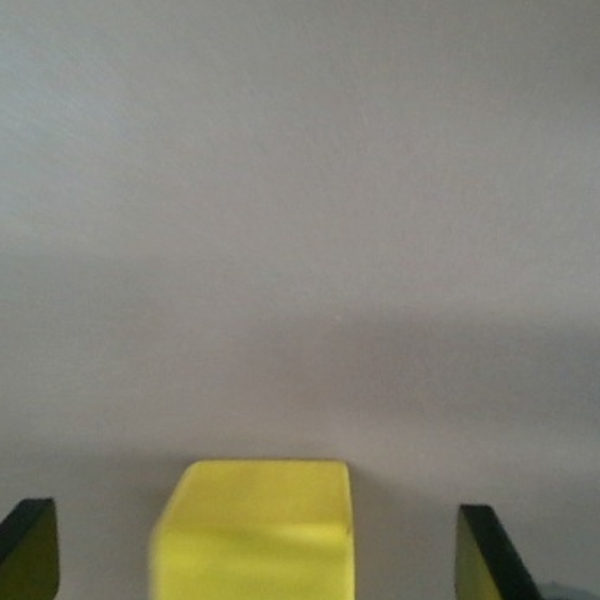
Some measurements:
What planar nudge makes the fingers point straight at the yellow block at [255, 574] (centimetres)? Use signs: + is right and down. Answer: [-0.2, 1.2]
